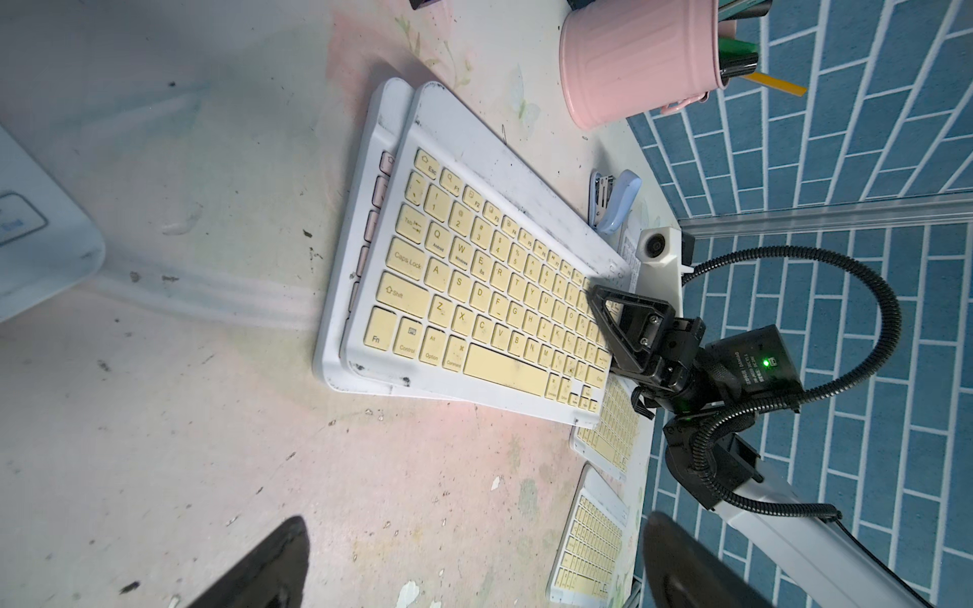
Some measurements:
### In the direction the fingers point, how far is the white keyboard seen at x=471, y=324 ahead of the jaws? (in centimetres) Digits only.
13.0

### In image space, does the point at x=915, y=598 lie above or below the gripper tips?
below

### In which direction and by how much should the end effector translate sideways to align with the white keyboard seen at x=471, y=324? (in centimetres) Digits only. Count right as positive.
-0.3

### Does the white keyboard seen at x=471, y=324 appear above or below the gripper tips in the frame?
above

